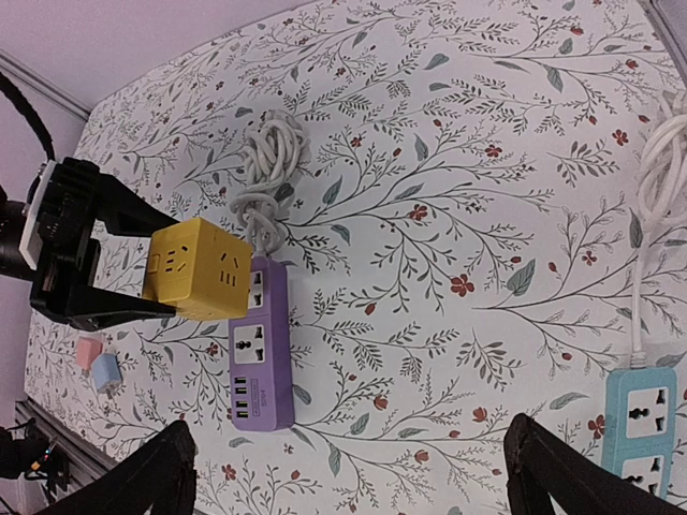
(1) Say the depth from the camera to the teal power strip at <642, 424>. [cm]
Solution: 17.5 centimetres.
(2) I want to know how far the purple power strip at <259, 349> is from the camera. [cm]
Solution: 30.7 centimetres.
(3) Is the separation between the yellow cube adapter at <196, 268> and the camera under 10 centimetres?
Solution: No.
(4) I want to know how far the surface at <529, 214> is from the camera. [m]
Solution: 0.278 metres.
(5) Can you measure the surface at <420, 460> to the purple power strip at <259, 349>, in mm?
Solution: 165 millimetres.
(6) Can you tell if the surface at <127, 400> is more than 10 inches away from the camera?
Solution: Yes.
